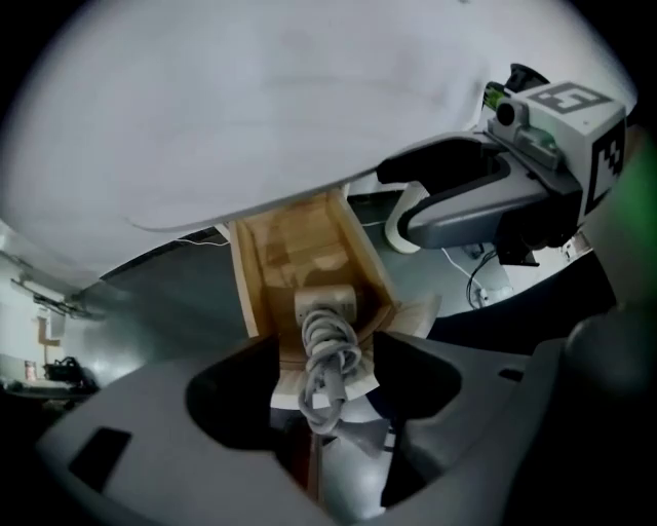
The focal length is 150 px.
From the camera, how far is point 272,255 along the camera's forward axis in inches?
12.60

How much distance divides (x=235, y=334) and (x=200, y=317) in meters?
0.273

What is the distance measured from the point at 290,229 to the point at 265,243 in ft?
0.208

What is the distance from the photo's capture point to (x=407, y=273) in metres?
1.036

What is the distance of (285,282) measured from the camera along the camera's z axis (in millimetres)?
300

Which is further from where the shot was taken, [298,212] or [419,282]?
[419,282]

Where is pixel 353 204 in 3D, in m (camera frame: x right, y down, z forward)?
(0.205, -0.444, 1.167)

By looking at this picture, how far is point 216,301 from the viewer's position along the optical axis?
0.835 m

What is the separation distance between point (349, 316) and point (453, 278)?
4.225 ft

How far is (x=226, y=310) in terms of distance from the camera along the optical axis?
82.4 centimetres

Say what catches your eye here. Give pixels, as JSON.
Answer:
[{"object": "wooden drawer", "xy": [244, 288]}, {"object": "white tabletop", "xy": [258, 113]}, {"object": "hair dryer", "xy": [326, 303]}]

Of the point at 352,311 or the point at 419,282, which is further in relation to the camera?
the point at 419,282

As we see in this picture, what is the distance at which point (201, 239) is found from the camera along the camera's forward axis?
3.214ft

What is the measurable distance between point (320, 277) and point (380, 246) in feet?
2.920

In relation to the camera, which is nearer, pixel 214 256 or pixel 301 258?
pixel 301 258

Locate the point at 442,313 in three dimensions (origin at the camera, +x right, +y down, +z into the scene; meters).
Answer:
(0.851, 0.389, 0.955)

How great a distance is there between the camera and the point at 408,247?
3.399ft

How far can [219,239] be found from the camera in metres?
1.000
